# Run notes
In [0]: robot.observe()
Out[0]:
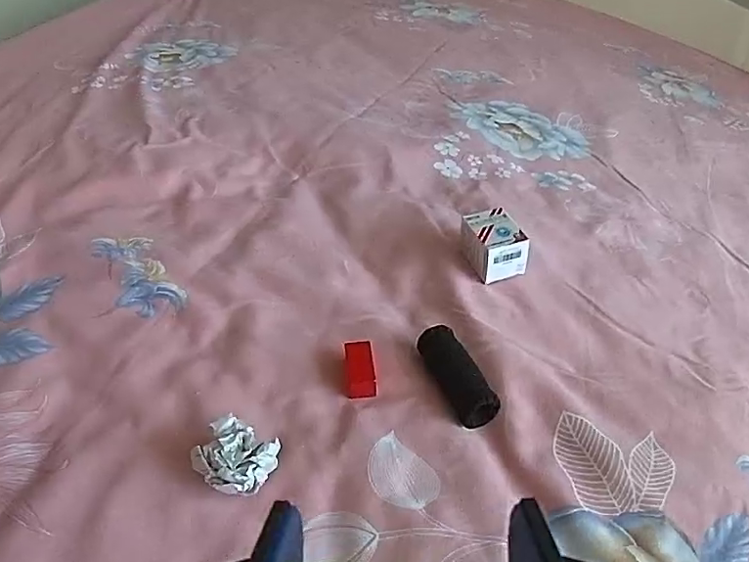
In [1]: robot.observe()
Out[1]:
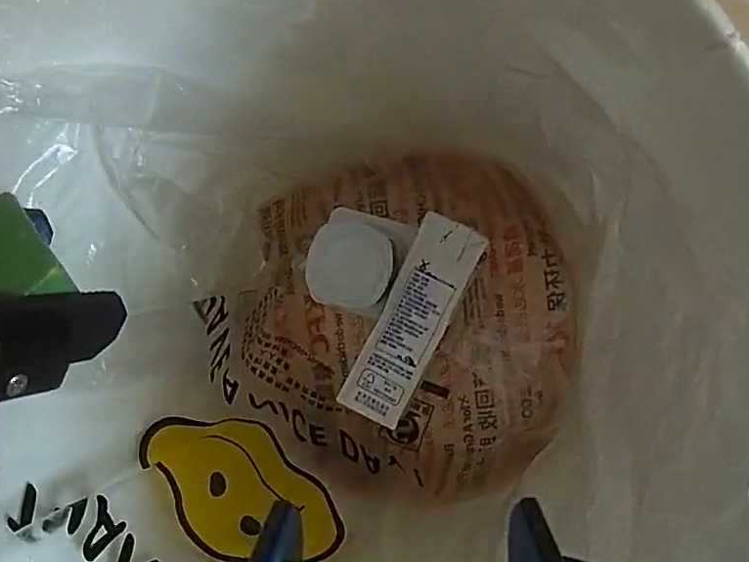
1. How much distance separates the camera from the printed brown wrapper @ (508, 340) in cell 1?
Maybe 35.9 cm.
